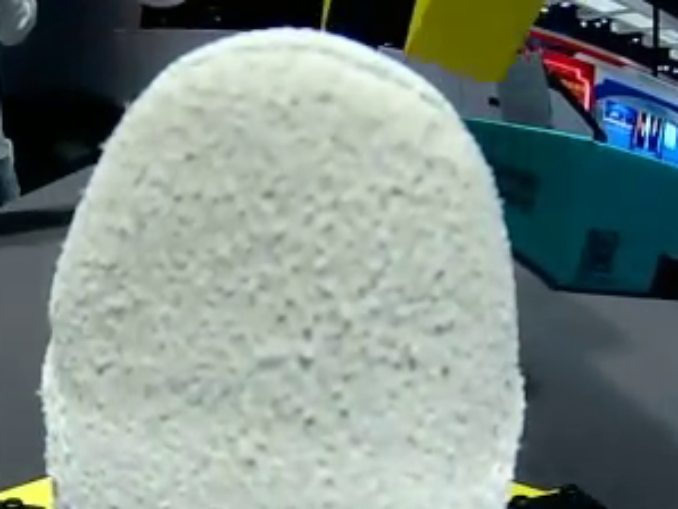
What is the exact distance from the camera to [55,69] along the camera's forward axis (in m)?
2.180

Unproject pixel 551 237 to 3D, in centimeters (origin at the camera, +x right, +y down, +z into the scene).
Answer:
(21.1, -2.0, 44.4)

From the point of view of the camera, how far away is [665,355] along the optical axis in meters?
0.310

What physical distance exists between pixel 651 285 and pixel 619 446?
1.017ft

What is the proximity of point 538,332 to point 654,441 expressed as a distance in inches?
5.10

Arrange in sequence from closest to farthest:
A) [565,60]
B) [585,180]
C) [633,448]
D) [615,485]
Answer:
[615,485]
[633,448]
[585,180]
[565,60]

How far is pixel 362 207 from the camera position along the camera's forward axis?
5.2 cm

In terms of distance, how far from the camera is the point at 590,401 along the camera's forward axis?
0.793 ft

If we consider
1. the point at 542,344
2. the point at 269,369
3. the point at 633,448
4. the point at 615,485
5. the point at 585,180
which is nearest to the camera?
the point at 269,369

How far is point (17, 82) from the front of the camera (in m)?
2.136

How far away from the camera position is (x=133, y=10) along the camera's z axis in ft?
7.224

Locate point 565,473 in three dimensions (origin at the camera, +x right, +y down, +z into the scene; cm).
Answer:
(10.4, 9.2, 18.1)

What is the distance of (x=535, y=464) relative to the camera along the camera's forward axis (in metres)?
0.187

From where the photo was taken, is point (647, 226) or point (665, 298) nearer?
point (647, 226)

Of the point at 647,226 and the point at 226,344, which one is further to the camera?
the point at 647,226

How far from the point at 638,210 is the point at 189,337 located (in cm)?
47.7

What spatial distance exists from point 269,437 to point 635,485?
0.689ft

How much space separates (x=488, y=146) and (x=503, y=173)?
0.204 ft

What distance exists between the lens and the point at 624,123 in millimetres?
6123

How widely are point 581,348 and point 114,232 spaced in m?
0.332

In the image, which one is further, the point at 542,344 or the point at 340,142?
the point at 542,344

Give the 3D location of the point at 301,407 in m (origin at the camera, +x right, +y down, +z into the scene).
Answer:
(-0.004, 0.016, 0.048)

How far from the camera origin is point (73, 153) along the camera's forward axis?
91.77 inches
